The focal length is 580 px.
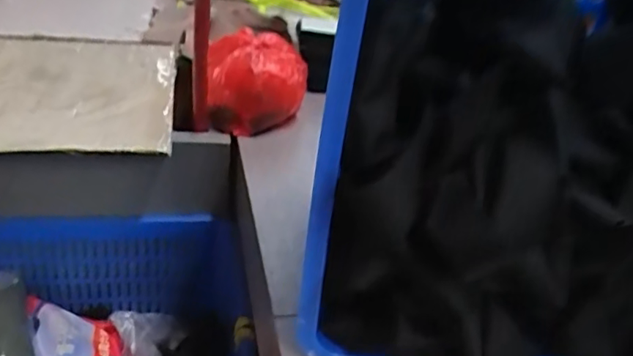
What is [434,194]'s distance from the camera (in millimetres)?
393

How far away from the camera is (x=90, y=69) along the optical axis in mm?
1050

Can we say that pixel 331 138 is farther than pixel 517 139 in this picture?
Yes

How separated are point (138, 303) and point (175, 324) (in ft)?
0.244

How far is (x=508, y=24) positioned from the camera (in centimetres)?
47.7

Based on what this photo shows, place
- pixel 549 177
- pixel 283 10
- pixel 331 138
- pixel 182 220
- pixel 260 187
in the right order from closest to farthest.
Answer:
pixel 549 177 < pixel 331 138 < pixel 260 187 < pixel 182 220 < pixel 283 10

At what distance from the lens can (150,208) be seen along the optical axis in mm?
896

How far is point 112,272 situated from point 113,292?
4.0 centimetres

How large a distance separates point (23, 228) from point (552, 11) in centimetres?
81.1

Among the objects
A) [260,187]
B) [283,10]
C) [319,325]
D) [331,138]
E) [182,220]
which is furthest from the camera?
[283,10]

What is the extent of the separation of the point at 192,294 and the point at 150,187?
22.3 cm

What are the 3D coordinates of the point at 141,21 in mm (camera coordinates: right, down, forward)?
(-387, -345, 1272)

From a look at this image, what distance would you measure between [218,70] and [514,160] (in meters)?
0.606

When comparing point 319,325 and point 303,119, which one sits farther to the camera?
point 303,119

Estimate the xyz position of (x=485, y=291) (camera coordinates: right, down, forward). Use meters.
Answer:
(0.126, 0.085, 0.429)

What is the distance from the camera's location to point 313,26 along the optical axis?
43.77 inches

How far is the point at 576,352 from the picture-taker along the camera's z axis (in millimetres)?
517

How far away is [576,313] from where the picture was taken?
1.661 ft

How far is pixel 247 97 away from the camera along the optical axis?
0.913m

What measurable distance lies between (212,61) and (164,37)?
1.142 feet

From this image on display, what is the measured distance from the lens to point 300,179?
2.664ft

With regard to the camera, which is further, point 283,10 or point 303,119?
point 283,10

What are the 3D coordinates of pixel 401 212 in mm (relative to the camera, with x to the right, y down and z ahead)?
(57, 23, 388)
